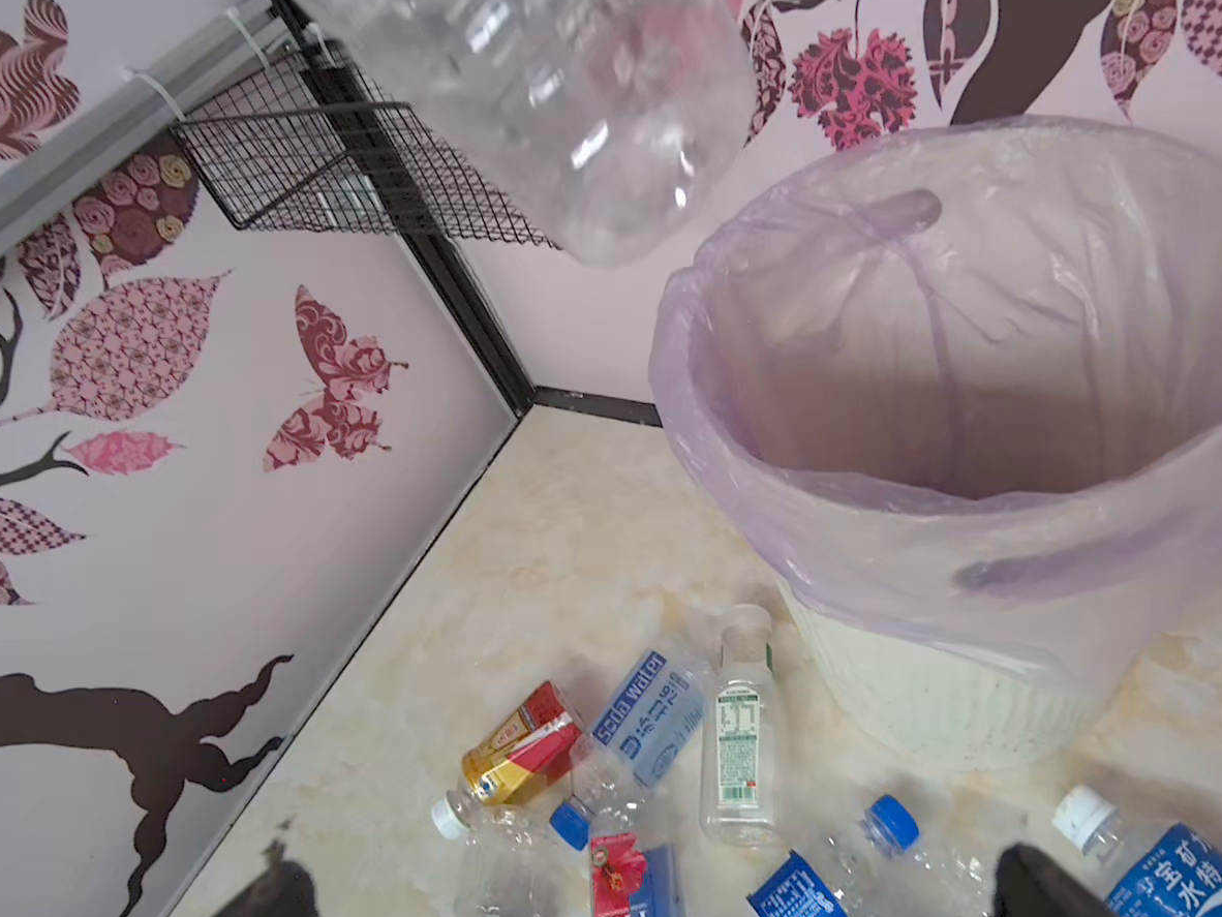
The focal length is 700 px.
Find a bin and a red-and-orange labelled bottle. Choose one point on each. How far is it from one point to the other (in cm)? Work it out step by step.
Bin: pixel (977, 707), depth ~ 38.6 cm
Red-and-orange labelled bottle: pixel (522, 741), depth ~ 54.0 cm
Difference across the image ~ 29.0 cm
Depth difference = 54.0 - 38.6 = 15.4 cm
Distance = sqrt(difference across the image**2 + depth difference**2) = sqrt(29.0**2 + 15.4**2) = 32.8 cm
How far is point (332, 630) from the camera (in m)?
0.78
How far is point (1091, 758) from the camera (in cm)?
45.6
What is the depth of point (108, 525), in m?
0.59
